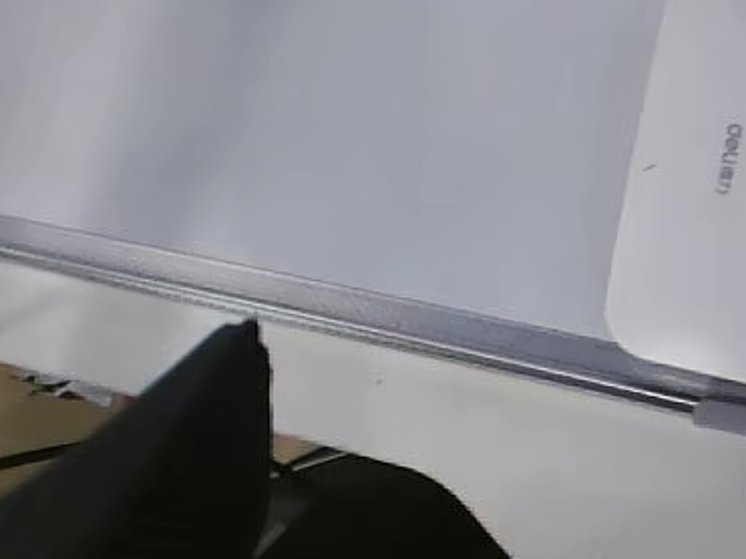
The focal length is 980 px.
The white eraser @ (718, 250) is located 19.2 cm from the end effector's fingertips.
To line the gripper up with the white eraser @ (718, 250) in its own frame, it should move 6.7 cm to the right and 7.4 cm down.
